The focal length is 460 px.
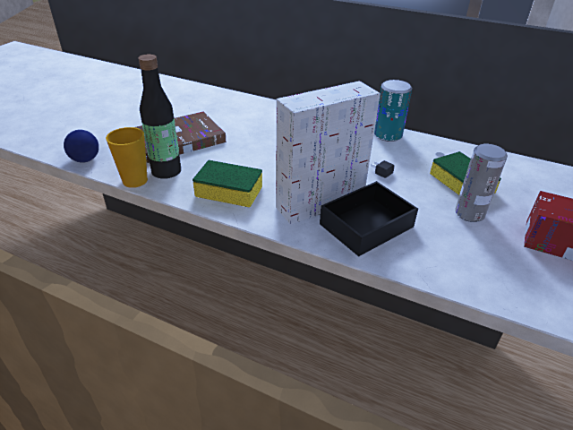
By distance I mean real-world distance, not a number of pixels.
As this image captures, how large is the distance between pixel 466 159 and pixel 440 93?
13.37 inches

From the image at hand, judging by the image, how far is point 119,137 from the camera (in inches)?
34.18

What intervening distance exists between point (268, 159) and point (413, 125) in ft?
1.676

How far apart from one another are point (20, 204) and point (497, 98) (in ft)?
6.884

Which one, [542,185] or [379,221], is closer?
[379,221]

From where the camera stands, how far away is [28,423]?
725 millimetres

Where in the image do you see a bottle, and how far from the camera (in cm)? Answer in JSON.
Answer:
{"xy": [158, 122], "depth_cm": 83.6}

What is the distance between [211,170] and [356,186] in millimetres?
272

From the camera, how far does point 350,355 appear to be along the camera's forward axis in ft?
5.169

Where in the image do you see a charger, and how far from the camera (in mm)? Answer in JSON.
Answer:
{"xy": [383, 168], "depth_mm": 918}

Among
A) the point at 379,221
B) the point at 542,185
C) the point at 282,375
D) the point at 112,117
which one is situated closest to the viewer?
the point at 282,375

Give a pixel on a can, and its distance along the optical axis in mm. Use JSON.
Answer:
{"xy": [480, 182], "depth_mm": 768}

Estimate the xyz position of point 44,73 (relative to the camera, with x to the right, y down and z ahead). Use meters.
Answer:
(-0.694, -0.404, 1.316)

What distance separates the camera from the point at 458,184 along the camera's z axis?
87.6 centimetres

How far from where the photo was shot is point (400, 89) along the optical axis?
977 mm

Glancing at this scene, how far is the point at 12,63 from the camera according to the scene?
1.375 meters

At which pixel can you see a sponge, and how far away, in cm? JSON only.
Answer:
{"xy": [227, 183], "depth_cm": 83.3}

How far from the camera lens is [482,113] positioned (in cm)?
117.6

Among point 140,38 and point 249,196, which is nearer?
point 249,196

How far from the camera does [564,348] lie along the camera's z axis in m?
0.636

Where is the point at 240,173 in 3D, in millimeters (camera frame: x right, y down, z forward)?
(-86, -78, 859)
